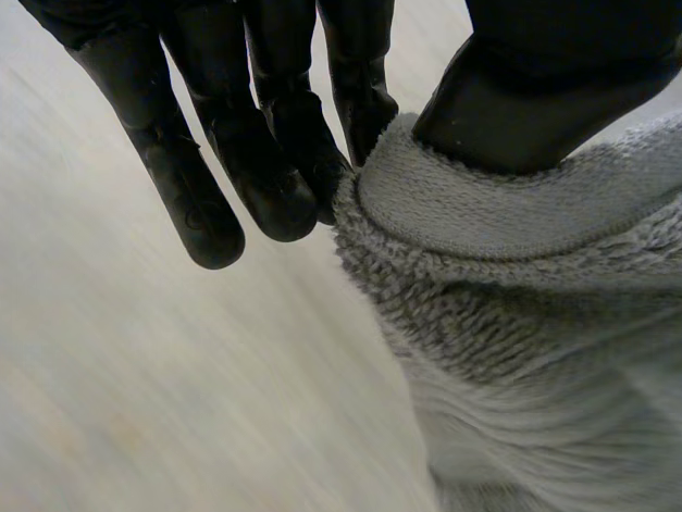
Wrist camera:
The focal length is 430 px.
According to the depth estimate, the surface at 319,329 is 0.567 m from the camera.
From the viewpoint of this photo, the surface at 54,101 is 0.564 m away.
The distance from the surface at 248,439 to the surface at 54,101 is 0.508 m.
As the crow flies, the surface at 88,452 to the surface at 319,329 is 0.296 m.
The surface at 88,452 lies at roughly 0.467 m from the camera.
